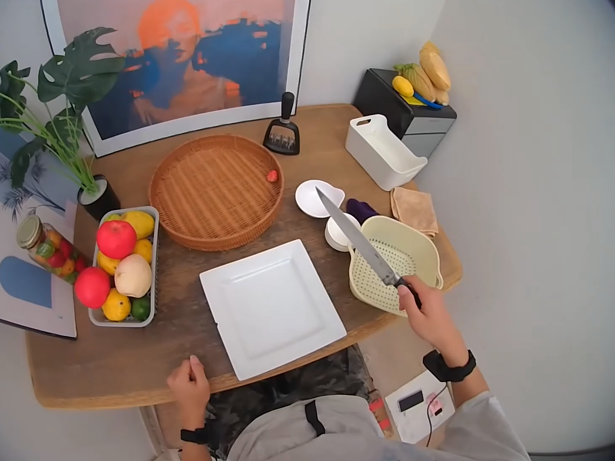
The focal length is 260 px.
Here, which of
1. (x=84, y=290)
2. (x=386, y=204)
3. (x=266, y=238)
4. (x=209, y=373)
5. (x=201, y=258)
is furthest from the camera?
(x=386, y=204)

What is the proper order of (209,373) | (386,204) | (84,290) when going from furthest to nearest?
1. (386,204)
2. (209,373)
3. (84,290)

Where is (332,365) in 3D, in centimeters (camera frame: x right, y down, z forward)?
(6.6, 32.8, 56.8)

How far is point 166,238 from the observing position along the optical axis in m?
0.552

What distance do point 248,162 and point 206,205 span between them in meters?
0.180

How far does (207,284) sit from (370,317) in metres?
0.364

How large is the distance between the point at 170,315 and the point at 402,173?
2.192ft

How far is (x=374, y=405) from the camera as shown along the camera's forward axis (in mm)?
917

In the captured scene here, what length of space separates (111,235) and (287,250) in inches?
14.41

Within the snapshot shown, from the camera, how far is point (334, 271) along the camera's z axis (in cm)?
59.0

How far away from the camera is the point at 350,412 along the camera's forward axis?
450 mm

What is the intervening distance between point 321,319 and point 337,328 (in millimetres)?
38

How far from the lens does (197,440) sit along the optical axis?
316 millimetres

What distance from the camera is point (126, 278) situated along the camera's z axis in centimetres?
35.6

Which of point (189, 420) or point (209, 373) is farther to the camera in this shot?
point (209, 373)

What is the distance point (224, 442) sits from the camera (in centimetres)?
41.1

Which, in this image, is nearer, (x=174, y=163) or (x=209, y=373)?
(x=209, y=373)

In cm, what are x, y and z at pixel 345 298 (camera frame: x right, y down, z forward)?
(8.8, 15.2, 56.4)

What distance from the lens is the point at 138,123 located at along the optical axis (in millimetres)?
603

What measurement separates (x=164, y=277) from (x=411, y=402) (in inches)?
49.82

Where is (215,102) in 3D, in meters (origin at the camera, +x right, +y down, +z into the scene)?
(-0.270, -0.388, 0.675)

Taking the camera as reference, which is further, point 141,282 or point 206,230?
point 206,230

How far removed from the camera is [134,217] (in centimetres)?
44.4
